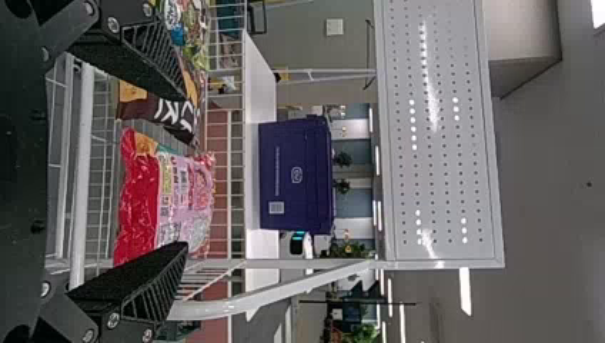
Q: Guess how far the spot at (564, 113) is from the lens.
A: Estimated at 2.1 m.
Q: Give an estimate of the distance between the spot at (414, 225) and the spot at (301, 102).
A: Close to 2.6 m.
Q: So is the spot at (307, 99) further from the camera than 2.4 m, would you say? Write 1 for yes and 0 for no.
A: 1
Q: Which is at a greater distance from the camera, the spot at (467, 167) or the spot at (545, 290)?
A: The more distant is the spot at (545, 290).
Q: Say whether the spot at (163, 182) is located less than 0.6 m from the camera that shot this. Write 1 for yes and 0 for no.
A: 1
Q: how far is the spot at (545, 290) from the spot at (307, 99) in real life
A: approx 2.5 m
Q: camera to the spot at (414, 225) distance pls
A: Around 0.5 m.
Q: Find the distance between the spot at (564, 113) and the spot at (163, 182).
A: 2.6 m
